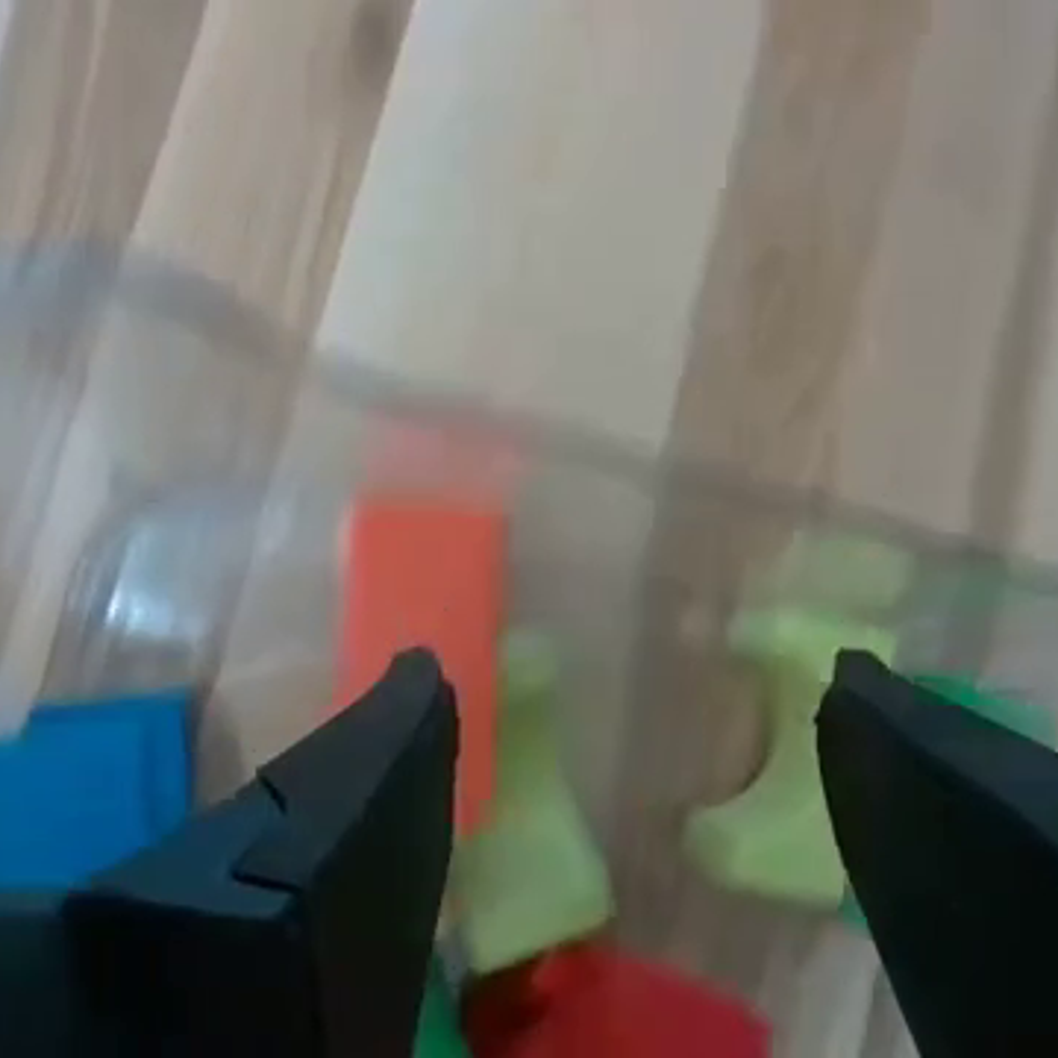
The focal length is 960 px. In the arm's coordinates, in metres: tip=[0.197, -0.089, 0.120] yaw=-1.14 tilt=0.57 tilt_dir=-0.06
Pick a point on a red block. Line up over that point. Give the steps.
Red block: at (612, 1003)
Going straight down, the gripper lands at: (448, 692)
Gap right in the image ≈ 0.028 m
Gap up in the image ≈ -0.061 m
Image right, in the arm's axes = (cos(yaw), sin(yaw)) = (cos(-1.14), sin(-1.14)) = (0.418, -0.909)
Image up, in the arm's axes = (-sin(yaw), cos(yaw)) = (0.909, 0.418)
Move = gap right × image right + gap up × image up = 0.028 × (0.418, -0.909) + (-0.061) × (0.909, 0.418) = (-0.044, -0.051) m
Goal = tip + move = (0.197, -0.089) + (-0.044, -0.051) = (0.153, -0.140) m
Length of the move = √((-0.044)² + (-0.051)²) = 0.067 m
Lined up before moving (within 0.02 m)? 0.067 ≥ 0.02, so no
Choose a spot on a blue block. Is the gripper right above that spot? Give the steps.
Blue block: at (57, 794)
Going straight down, the gripper lands at: (448, 692)
Gap right in the image ≈ -0.079 m
Gap up in the image ≈ -0.018 m
Image right, in the arm's axes = (cos(yaw), sin(yaw)) = (cos(-1.14), sin(-1.14)) = (0.418, -0.909)
Image up, in the arm's axes = (-sin(yaw), cos(yaw)) = (0.909, 0.418)
Move = gap right × image right + gap up × image up = -0.079 × (0.418, -0.909) + (-0.018) × (0.909, 0.418) = (-0.049, 0.064) m
Goal = tip + move = (0.197, -0.089) + (-0.049, 0.064) = (0.148, -0.025) m
Length of the move = √((-0.049)² + 0.064²) = 0.081 m
Lined up (within 0.02 m)? 0.081 ≥ 0.02, so no
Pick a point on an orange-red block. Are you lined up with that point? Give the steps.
Orange-red block: at (424, 601)
Going straight down, the gripper lands at: (448, 692)
Gap right in the image ≈ -0.010 m
Gap up in the image ≈ 0.019 m
Image right, in the arm's axes = (cos(yaw), sin(yaw)) = (cos(-1.14), sin(-1.14)) = (0.418, -0.909)
Image up, in the arm's axes = (-sin(yaw), cos(yaw)) = (0.909, 0.418)
Move = gap right × image right + gap up × image up = -0.010 × (0.418, -0.909) + 0.019 × (0.909, 0.418) = (0.013, 0.017) m
Goal = tip + move = (0.197, -0.089) + (0.013, 0.017) = (0.210, -0.072) m
Length of the move = √(0.013² + 0.017²) = 0.021 m
Lined up (within 0.02 m)? 0.021 ≥ 0.02, so no
